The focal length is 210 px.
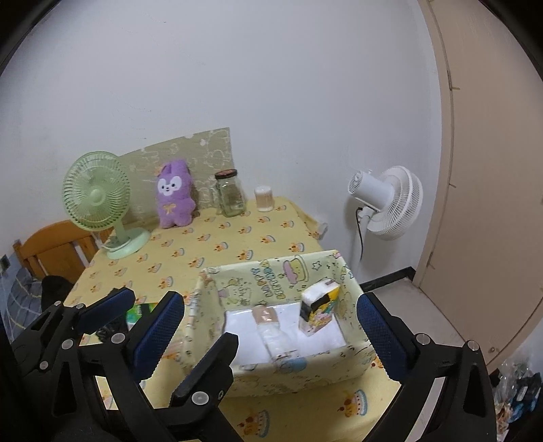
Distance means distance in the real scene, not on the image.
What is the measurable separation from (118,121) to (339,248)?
1.089m

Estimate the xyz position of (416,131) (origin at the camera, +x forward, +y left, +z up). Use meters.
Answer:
(0.728, -0.701, 0.491)

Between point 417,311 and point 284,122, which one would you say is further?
point 417,311

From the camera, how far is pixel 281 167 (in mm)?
736

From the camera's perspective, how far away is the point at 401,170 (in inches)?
24.67

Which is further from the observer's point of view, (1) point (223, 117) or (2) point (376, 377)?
(1) point (223, 117)

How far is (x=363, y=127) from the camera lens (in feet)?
2.300

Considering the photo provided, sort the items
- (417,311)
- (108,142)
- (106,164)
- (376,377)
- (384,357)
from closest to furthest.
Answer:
(384,357), (376,377), (106,164), (108,142), (417,311)

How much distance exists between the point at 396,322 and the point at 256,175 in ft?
2.340

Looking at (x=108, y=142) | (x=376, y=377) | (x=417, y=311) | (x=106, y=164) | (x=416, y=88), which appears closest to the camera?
(x=376, y=377)

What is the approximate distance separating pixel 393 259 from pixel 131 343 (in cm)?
132.4

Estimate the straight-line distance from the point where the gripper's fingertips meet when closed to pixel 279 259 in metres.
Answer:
0.156

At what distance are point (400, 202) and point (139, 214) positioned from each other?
0.955 meters

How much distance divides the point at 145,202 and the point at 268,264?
647 mm

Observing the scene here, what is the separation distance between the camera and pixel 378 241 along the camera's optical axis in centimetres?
101.1

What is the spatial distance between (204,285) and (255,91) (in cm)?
63.8

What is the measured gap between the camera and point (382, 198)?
648 mm

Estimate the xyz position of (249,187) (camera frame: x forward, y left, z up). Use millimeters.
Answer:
(751, 75, 171)

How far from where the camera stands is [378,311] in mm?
85

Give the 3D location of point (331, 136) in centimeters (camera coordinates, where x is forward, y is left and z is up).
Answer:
(70.5, -23.3, 37.0)

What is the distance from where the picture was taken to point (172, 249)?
53.1cm

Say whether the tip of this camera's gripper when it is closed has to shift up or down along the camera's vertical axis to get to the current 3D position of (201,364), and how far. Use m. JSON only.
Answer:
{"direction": "down", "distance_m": 0.024}

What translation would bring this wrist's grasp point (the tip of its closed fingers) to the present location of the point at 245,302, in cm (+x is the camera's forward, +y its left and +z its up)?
(18.1, 3.9, -6.8)

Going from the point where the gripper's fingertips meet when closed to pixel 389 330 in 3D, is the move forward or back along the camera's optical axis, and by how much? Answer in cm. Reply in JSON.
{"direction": "back", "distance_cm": 5.8}

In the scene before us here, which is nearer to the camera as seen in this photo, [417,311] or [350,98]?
[350,98]

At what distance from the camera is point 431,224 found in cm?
95.8

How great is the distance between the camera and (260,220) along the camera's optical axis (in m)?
0.618
